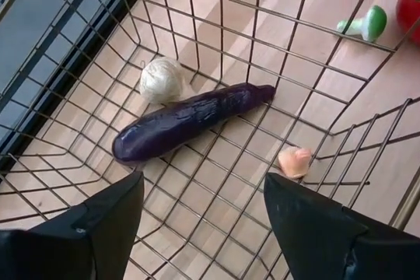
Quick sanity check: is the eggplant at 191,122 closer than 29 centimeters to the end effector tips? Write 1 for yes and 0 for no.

1

